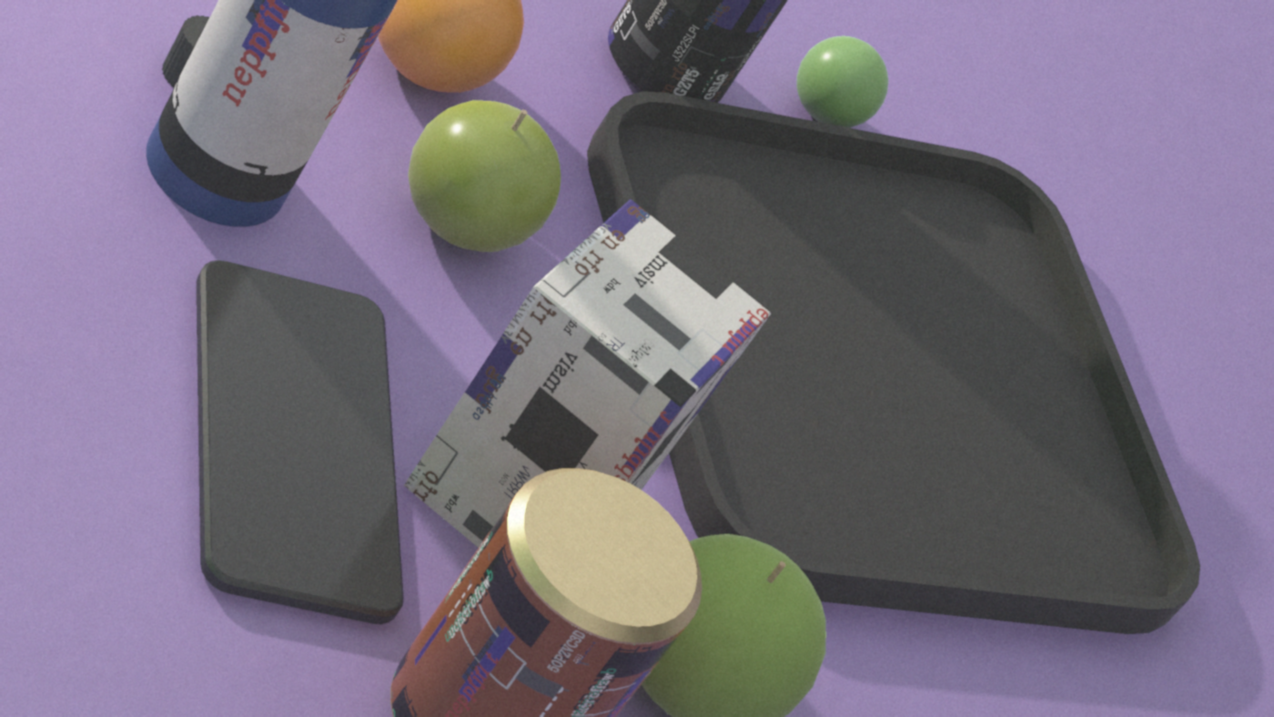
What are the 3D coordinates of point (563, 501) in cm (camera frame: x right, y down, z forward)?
(-2.5, 4.9, 110.5)

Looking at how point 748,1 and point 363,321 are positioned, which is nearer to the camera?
point 363,321

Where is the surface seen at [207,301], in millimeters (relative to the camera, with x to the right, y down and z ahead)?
(-165, -22, 1237)

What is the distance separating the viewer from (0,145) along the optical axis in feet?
4.110

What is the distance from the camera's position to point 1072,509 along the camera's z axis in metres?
1.403

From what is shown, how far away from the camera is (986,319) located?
1.463m

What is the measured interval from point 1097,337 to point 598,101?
0.253 m

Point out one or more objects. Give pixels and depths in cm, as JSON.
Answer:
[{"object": "phone", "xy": [296, 445], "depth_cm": 120.9}, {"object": "tray", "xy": [906, 373], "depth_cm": 141.2}]

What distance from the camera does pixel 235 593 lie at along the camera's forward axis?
3.793 feet

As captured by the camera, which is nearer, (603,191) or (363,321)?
(363,321)

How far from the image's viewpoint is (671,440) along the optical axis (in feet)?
4.021

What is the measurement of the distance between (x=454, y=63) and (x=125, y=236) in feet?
0.592

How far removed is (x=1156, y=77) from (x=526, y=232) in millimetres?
482

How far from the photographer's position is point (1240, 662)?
1392 mm

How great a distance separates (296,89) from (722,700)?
0.284 metres

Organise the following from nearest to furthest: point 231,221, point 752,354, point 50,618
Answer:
point 50,618, point 231,221, point 752,354

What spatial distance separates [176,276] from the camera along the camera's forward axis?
125.0 centimetres

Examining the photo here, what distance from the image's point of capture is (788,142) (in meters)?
1.473
